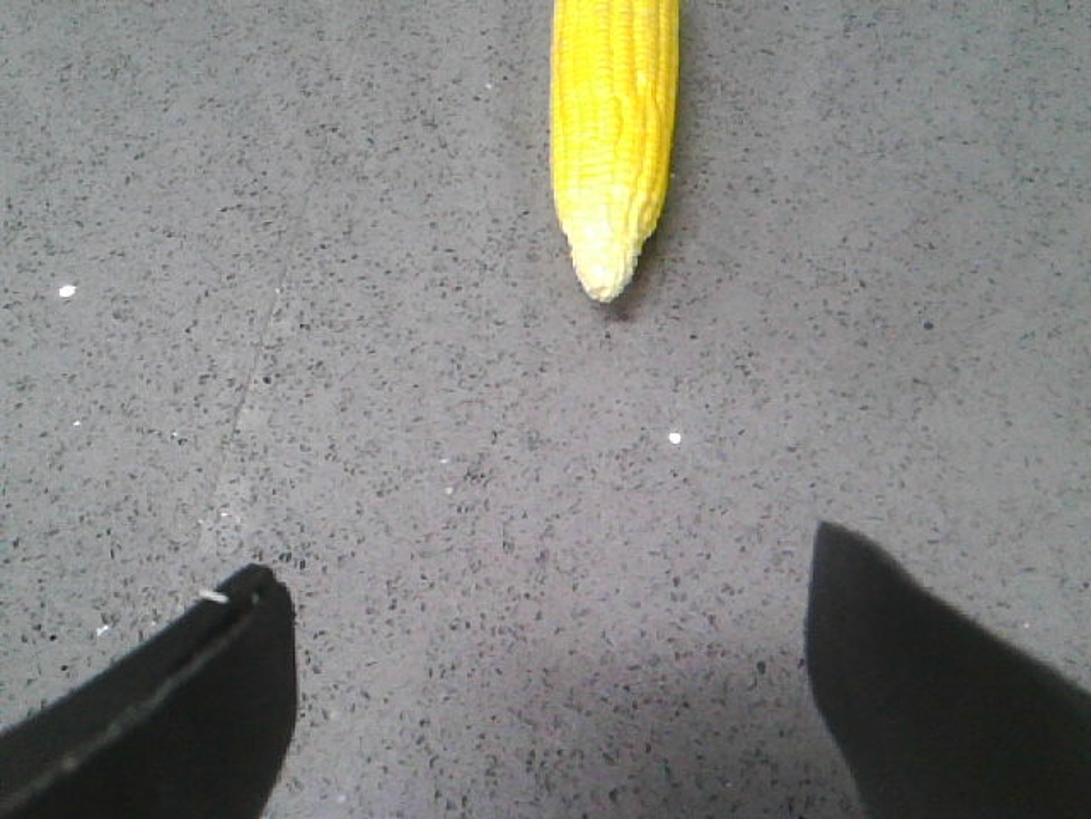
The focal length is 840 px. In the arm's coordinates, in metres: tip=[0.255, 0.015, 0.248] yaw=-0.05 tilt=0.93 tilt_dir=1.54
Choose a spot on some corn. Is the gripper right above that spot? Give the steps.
Corn: pixel (616, 46)
Going straight down, the gripper lands at: (581, 774)
Error right in the picture ≈ 0.024 m
Error up in the picture ≈ 0.239 m
Picture right, in the arm's axes = (cos(yaw), sin(yaw)) = (cos(-0.05), sin(-0.05)) = (0.999, -0.050)
Picture up, in the arm's axes = (-sin(yaw), cos(yaw)) = (0.050, 0.999)
Move = error right × picture right + error up × picture up = 0.024 × (0.999, -0.050) + 0.239 × (0.050, 0.999) = (0.036, 0.238) m
New position = tip + move = (0.255, 0.015) + (0.036, 0.238) = (0.291, 0.253) m
Length of the move = √(0.036² + 0.238²) = 0.241 m
Lined up (within 0.02 m)? 0.241 ≥ 0.02, so no
